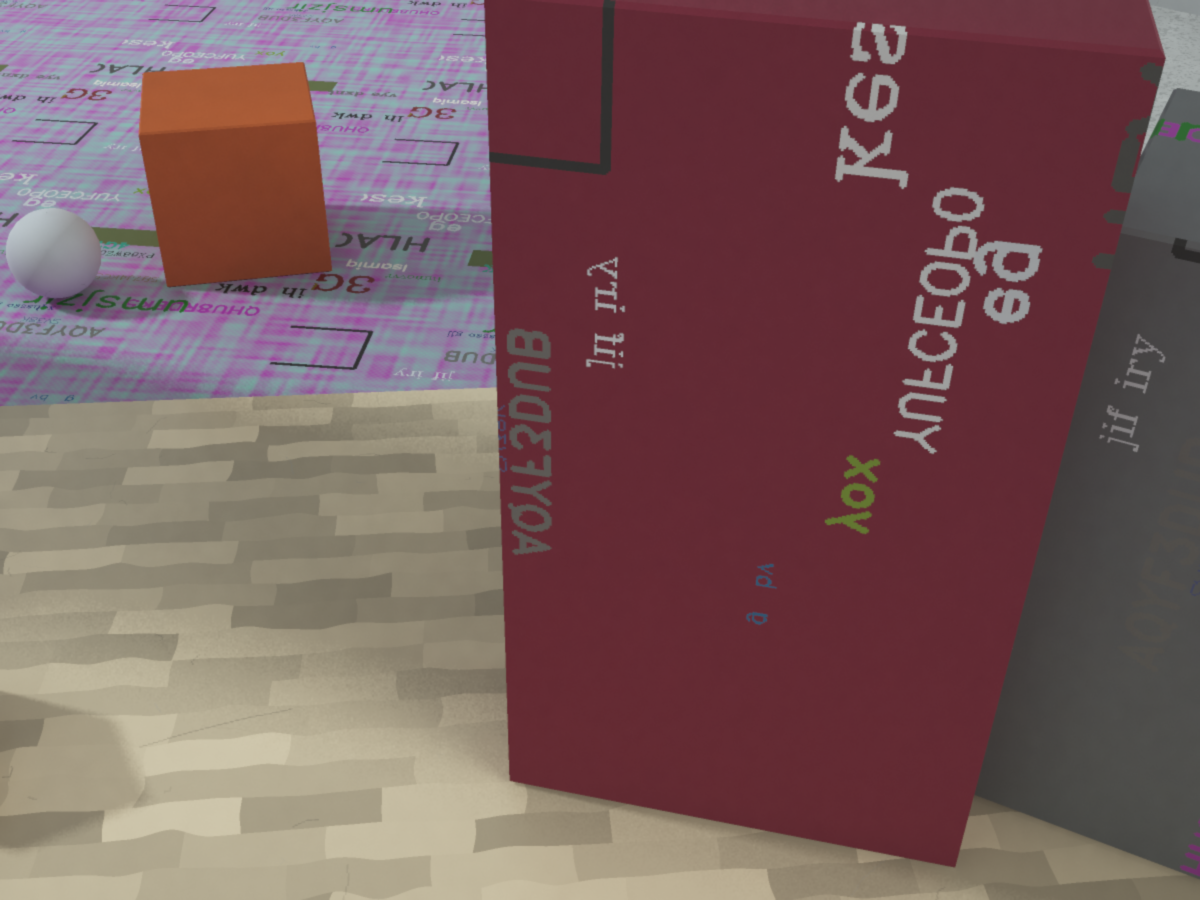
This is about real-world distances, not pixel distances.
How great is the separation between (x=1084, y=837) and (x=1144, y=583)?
0.067 meters

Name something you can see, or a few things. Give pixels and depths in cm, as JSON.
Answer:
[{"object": "block", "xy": [234, 173], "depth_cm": 44.3}]

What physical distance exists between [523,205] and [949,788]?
0.448 ft

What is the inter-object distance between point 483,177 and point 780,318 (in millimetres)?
345

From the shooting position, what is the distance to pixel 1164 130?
0.243m

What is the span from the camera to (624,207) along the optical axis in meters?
0.206

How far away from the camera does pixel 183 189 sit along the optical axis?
0.442 metres

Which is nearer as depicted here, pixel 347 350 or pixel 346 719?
pixel 346 719

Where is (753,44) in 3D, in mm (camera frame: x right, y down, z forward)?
(21, -55, 188)

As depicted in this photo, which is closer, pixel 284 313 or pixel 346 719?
pixel 346 719

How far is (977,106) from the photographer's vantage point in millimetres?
186

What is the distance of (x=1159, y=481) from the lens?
0.754 ft

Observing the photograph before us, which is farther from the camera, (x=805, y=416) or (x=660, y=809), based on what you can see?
(x=660, y=809)

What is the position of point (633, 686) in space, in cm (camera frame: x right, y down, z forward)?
(0.6, 4.5, 26.3)

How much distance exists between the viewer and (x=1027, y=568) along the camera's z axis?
22.7 centimetres

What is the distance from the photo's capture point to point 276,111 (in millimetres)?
445

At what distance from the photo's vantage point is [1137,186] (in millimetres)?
223

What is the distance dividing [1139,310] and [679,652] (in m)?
0.100
